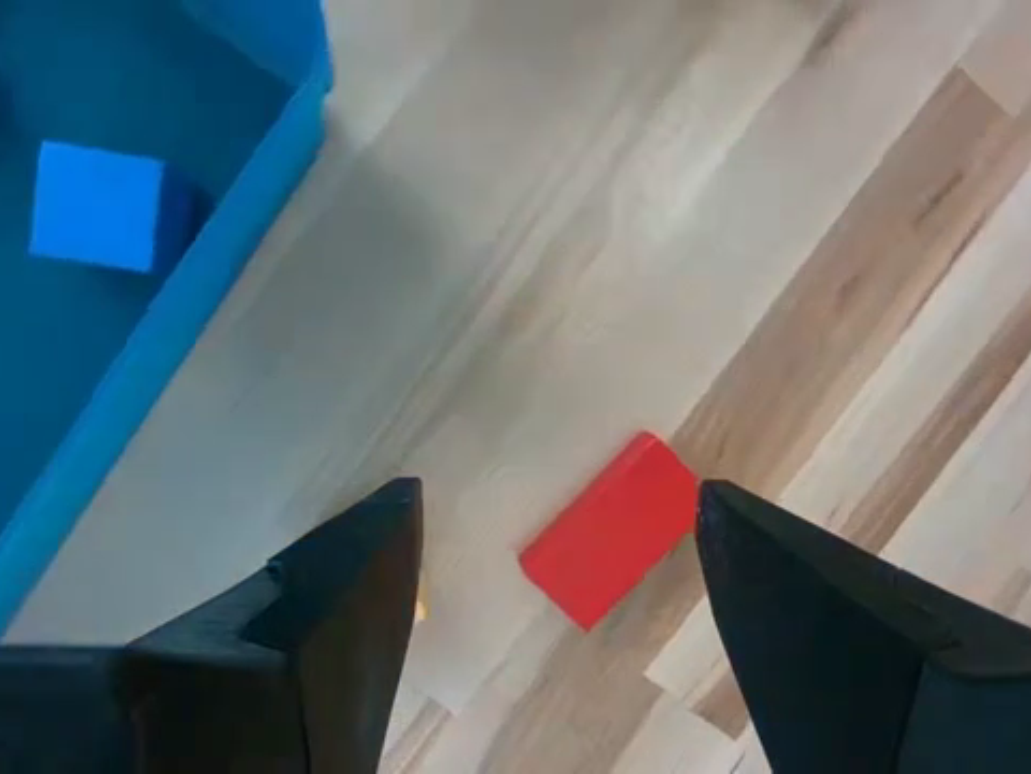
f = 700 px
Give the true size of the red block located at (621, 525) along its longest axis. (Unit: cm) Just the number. 5.9
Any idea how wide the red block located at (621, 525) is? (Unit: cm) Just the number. 3.2
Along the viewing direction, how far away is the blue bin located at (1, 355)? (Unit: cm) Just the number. 20.5
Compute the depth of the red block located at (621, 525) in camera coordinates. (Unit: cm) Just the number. 21.9
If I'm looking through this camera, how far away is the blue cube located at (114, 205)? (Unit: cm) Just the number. 17.7
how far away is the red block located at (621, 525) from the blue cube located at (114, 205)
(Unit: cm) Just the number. 16.9
